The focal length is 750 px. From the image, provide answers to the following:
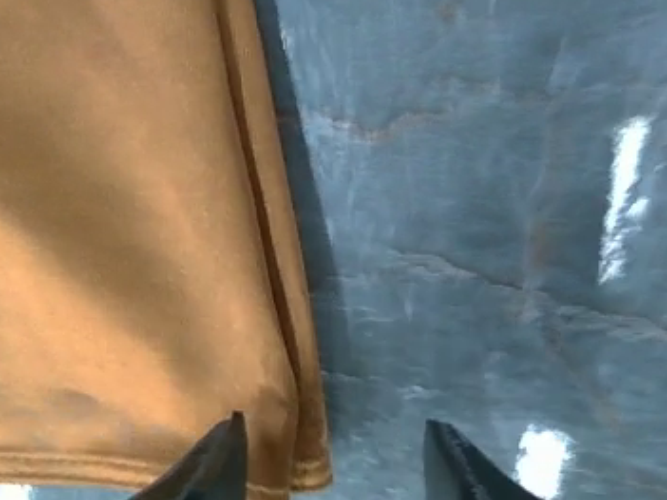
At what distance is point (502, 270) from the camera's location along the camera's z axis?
15.1 cm

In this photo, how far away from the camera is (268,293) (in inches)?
6.35

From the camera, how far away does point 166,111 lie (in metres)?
0.159

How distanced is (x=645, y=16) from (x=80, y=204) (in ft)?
0.396

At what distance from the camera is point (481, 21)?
14.1cm

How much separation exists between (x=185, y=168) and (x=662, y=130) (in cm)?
9.4

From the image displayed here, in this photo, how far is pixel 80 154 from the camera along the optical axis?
166 mm

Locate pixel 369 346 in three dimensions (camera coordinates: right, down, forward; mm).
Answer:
(8, 21, 162)

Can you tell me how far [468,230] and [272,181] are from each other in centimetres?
4.1

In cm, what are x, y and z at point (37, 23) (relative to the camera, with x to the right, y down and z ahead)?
(-6.2, -4.7, 16.1)

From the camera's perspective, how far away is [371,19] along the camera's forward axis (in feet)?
0.478

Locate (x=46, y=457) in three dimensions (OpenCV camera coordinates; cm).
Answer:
(-7.5, 5.4, 19.0)

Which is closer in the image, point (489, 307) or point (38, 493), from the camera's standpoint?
point (489, 307)

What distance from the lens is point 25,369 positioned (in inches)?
7.25

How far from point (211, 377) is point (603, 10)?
0.358ft

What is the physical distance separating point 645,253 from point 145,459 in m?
0.123

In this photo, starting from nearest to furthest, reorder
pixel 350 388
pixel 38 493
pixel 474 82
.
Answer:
1. pixel 474 82
2. pixel 350 388
3. pixel 38 493

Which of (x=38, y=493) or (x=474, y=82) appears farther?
(x=38, y=493)

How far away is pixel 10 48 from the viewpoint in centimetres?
16.4

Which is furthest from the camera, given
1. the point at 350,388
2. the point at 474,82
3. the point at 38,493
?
the point at 38,493

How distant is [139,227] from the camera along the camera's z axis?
167 mm

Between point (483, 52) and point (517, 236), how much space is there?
0.036 metres

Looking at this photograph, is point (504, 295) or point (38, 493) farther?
point (38, 493)
